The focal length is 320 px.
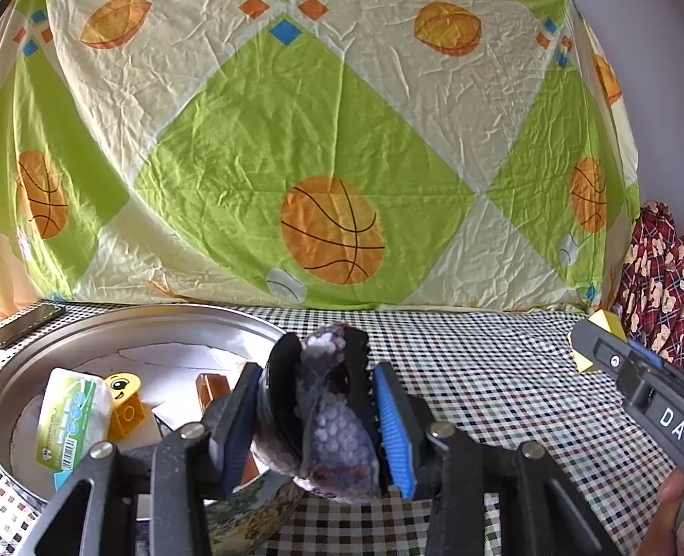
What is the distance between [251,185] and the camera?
1.365 feet

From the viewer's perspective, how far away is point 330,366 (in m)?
0.110

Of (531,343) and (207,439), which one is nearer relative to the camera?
(207,439)

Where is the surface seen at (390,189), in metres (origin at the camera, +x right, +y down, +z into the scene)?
(0.072, -0.131, 0.448)

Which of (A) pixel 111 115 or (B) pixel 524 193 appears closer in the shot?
(A) pixel 111 115

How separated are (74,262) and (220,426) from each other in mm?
523

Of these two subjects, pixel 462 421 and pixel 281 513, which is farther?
pixel 462 421

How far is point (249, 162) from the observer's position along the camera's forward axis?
0.405 metres

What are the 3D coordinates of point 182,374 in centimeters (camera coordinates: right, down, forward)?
(-16.2, 9.8, 28.2)

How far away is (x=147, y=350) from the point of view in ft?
0.961

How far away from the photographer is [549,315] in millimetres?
517

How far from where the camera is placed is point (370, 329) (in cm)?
45.0

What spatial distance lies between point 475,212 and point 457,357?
24.3 cm

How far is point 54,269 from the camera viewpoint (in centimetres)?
37.5

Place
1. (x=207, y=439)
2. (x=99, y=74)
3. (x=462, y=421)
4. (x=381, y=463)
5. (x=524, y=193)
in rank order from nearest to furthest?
(x=207, y=439) < (x=381, y=463) < (x=462, y=421) < (x=99, y=74) < (x=524, y=193)

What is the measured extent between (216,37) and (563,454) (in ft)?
2.168

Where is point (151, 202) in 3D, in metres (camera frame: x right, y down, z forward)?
(-0.289, -0.119, 0.408)

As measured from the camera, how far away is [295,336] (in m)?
0.114

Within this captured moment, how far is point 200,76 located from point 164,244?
0.874 ft

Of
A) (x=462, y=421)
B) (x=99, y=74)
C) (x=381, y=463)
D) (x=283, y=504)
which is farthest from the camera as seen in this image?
(x=99, y=74)

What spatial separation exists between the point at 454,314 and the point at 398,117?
33.8 cm

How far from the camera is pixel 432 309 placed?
0.528 metres

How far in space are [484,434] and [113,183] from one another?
1.948ft
